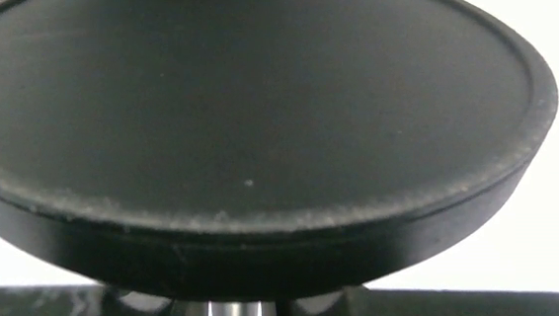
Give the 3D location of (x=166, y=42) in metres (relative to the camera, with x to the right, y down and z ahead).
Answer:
(-0.026, -0.026, 0.094)

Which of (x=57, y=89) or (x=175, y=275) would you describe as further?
(x=57, y=89)

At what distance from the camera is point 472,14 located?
0.114 m

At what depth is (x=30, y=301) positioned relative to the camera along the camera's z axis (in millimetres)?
31

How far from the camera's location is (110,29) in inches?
3.80

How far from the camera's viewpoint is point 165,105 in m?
0.077

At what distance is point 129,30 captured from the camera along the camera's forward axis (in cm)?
9.7

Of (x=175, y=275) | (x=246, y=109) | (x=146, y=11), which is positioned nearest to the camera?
(x=175, y=275)

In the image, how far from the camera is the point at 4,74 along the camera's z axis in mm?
80

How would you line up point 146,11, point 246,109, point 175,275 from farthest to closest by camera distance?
point 146,11
point 246,109
point 175,275

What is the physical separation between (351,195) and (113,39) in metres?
0.066

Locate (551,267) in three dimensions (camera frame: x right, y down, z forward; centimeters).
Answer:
(30.9, 12.4, 52.2)

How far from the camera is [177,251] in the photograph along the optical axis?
5.5cm

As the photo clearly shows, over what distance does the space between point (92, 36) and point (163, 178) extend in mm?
51

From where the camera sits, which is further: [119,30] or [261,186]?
[119,30]

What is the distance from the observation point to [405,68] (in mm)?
92

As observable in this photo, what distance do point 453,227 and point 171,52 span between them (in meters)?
0.065

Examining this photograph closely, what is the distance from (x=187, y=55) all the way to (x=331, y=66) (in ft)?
0.102

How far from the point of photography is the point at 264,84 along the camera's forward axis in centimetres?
8.5

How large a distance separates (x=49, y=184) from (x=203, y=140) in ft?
0.080

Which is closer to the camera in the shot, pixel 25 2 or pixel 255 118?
pixel 255 118

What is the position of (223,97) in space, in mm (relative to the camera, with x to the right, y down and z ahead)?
(-11, -12, 80)

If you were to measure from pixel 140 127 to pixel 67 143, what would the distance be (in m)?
0.012
